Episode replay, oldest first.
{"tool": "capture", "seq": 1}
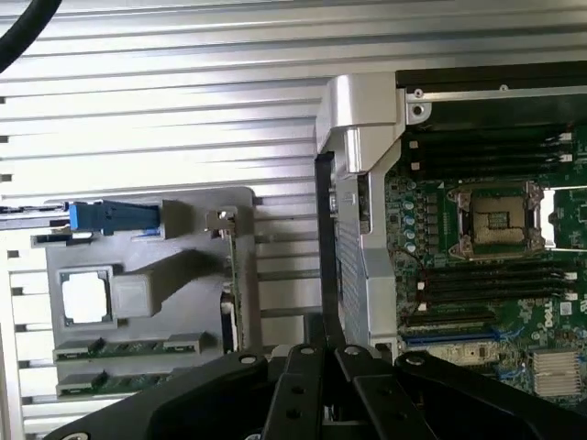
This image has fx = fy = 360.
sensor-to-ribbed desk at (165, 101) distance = 37.2 cm
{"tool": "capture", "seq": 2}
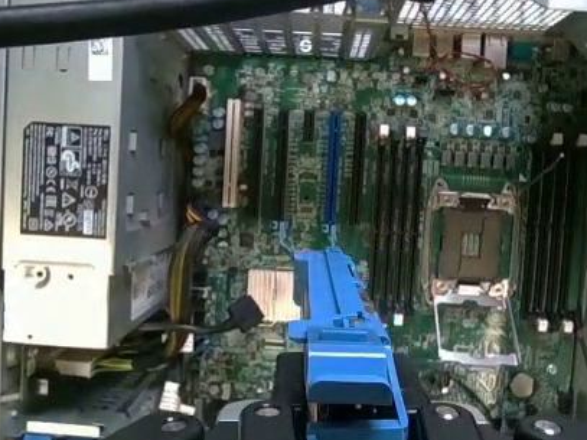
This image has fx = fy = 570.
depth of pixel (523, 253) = 46.2 cm
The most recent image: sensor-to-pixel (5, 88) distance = 31.9 cm
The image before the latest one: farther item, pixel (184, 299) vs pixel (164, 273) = pixel (184, 299)
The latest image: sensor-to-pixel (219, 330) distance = 40.3 cm
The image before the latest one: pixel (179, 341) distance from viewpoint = 35.3 cm
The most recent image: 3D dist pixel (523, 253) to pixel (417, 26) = 20.1 cm
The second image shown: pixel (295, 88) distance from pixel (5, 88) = 22.1 cm
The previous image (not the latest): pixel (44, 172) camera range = 37.5 cm
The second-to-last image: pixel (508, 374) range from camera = 36.6 cm
